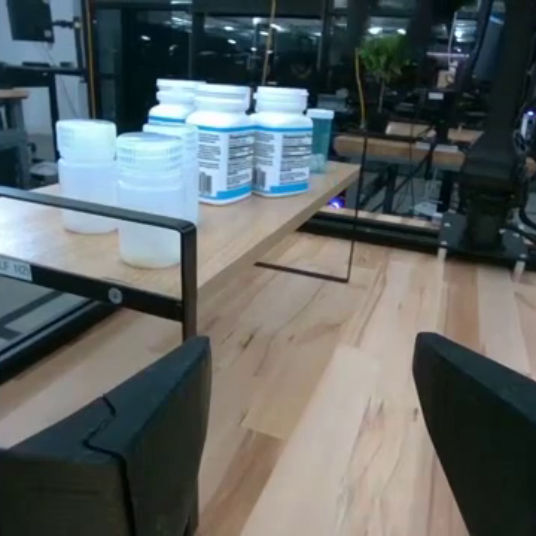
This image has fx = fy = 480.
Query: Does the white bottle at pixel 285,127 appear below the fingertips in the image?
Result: no
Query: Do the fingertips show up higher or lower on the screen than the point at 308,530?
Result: higher
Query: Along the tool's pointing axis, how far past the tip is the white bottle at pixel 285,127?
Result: 11.4 inches
